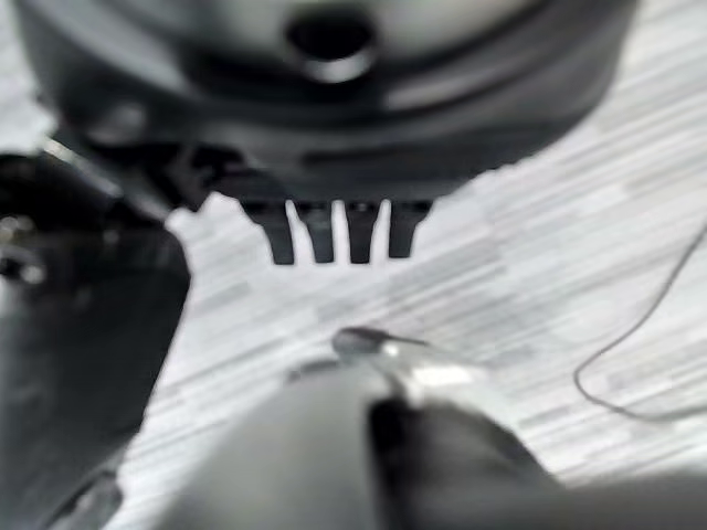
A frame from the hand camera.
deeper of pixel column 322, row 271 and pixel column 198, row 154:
pixel column 322, row 271
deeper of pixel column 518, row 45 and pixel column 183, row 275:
pixel column 183, row 275
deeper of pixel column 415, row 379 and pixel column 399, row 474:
pixel column 415, row 379
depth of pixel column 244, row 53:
4.5 cm
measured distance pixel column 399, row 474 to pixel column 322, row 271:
57.2 cm
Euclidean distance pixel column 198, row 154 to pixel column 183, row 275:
4.9 cm
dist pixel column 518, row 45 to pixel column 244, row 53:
3.8 cm
